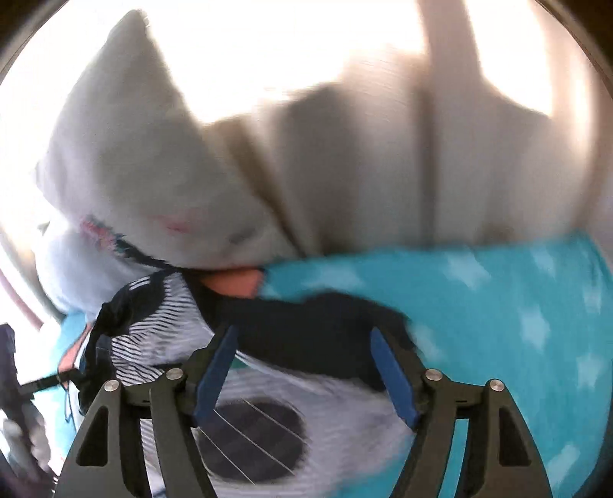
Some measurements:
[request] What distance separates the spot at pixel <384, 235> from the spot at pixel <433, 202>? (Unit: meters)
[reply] Looks like 0.072 m.
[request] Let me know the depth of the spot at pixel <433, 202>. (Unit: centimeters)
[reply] Maybe 22.9 cm.
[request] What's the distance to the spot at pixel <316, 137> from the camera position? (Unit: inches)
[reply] It's roughly 7.9 in from the lens.
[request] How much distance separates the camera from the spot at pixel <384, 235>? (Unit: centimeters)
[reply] About 27.1 cm from the camera.
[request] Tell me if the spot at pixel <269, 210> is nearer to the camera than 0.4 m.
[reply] yes
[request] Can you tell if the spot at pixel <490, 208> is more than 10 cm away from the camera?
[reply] yes
